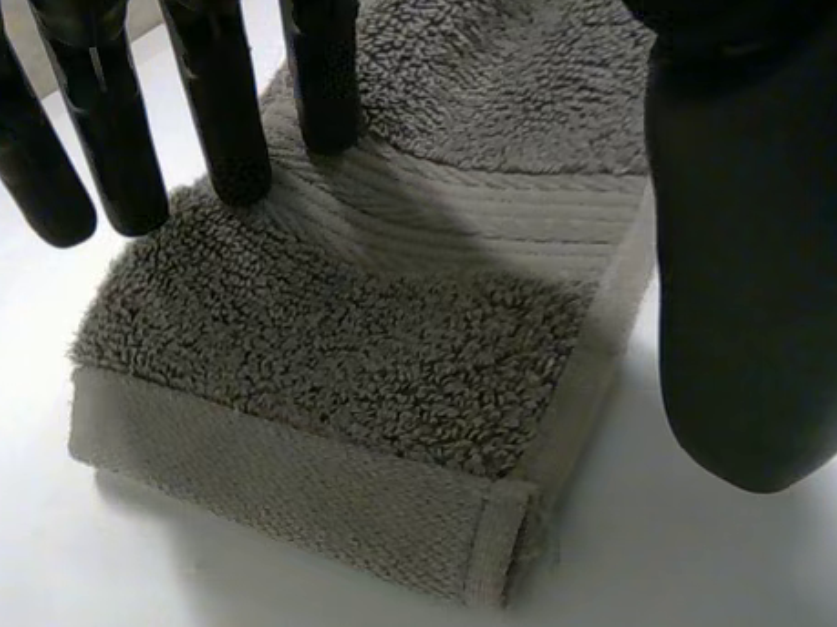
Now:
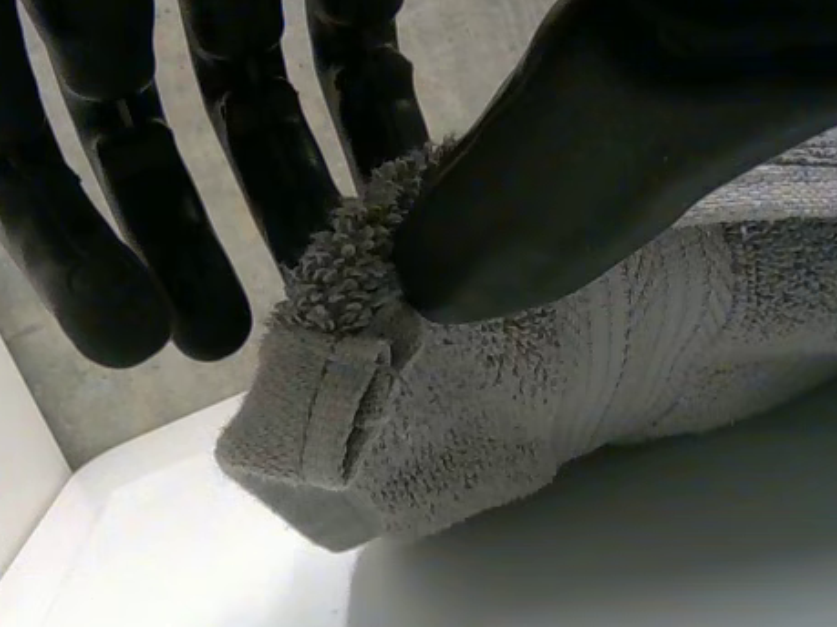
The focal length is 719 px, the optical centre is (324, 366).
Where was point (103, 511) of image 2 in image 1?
out of view
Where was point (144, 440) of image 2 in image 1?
out of view
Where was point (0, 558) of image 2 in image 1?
out of view
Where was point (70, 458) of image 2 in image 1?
out of view
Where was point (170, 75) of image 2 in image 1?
out of view
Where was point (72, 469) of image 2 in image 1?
out of view
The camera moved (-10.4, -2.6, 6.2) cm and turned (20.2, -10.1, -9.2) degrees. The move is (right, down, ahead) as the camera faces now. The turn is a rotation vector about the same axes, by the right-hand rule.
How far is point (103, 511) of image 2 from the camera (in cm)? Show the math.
Match in image 1: out of view, so can't triangulate
Depth ≈ 51.2 cm
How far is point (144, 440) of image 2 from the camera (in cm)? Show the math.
Match in image 1: out of view, so can't triangulate
Depth ≈ 67.0 cm
